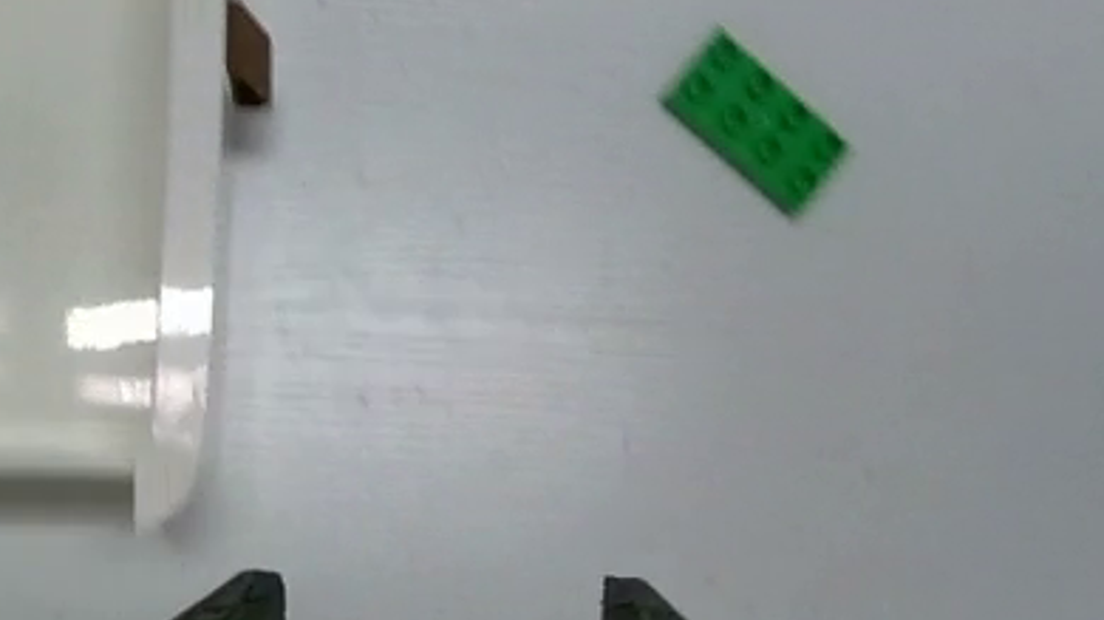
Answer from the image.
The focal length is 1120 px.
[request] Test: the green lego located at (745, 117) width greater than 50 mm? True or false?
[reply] False.
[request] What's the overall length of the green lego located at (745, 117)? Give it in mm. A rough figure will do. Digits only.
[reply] 62
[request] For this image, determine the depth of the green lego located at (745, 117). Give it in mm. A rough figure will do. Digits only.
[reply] 383
